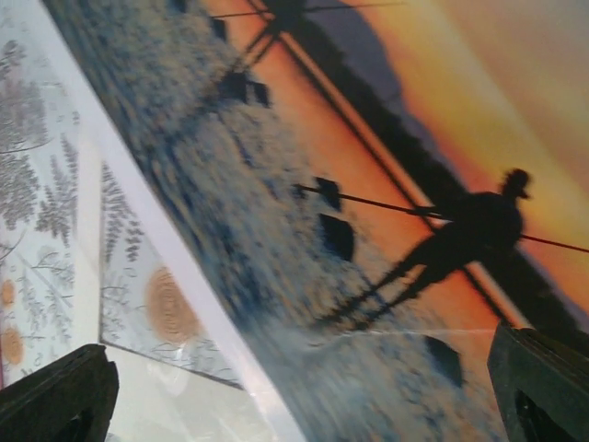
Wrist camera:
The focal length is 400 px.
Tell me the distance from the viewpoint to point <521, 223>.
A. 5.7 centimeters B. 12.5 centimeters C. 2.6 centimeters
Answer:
B
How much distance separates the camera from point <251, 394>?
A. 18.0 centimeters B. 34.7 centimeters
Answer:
A
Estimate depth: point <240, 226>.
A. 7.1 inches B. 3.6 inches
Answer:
A
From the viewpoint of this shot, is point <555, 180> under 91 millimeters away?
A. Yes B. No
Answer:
B
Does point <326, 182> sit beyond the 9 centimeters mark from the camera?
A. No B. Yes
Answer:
B
